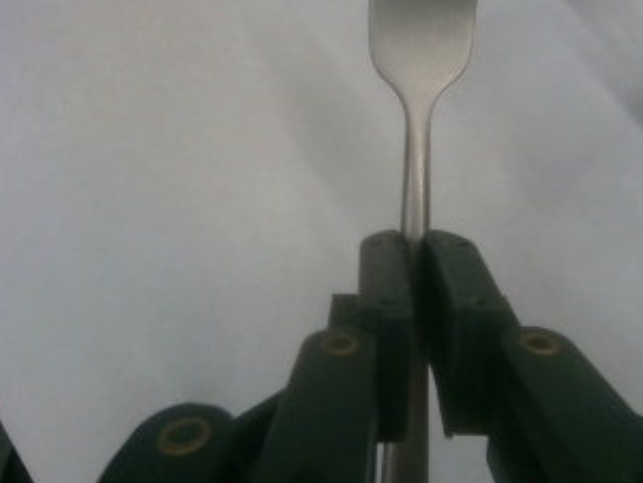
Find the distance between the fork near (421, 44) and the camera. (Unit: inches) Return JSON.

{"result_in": 3.5}

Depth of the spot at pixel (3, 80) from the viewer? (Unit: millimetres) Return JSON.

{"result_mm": 186}

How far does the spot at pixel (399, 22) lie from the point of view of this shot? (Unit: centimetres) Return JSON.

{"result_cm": 9.1}

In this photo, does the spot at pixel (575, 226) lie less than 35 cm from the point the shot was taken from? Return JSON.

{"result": true}

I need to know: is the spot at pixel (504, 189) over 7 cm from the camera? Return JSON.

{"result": true}

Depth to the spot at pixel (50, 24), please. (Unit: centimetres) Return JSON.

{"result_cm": 18.8}

